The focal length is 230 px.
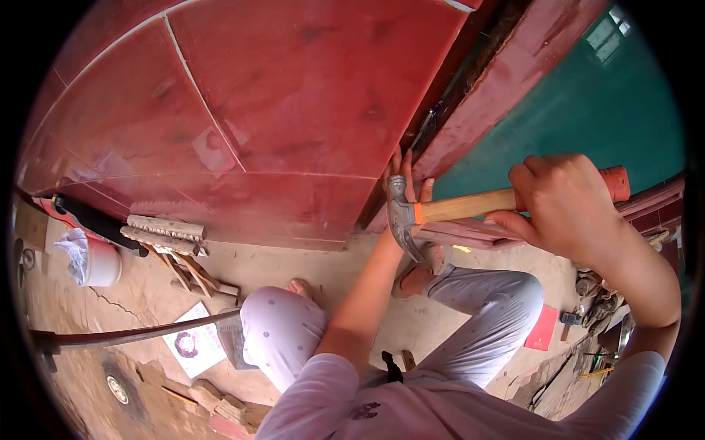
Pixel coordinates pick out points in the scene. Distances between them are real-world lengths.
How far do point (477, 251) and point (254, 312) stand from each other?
939mm

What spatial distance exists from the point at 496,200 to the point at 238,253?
0.834 meters

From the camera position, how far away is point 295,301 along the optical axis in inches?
13.56

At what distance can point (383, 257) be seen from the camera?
384 millimetres

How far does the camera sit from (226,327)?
24.35 inches

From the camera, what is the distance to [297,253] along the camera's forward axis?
797 millimetres

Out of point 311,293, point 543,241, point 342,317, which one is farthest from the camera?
point 311,293

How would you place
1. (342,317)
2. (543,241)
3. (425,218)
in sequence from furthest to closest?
(342,317) > (425,218) > (543,241)

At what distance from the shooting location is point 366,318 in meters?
0.354

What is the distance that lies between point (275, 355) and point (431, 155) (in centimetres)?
36.6

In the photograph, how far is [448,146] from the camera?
257 millimetres

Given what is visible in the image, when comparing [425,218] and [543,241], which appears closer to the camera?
[543,241]

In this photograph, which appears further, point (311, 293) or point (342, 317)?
point (311, 293)

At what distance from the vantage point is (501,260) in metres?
0.907

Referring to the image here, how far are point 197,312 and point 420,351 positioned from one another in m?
0.883

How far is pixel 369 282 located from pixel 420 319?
55.0 cm

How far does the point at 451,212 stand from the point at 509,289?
38.7 cm

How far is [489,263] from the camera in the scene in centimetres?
88.6

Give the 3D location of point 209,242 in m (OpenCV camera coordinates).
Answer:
(-0.600, 0.061, 0.789)

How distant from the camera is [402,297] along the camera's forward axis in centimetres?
80.0

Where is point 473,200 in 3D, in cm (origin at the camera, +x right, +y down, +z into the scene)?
(11.8, -2.7, 20.2)

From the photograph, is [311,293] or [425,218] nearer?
[425,218]

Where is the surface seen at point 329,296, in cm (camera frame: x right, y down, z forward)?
(-9.1, 25.1, 79.5)
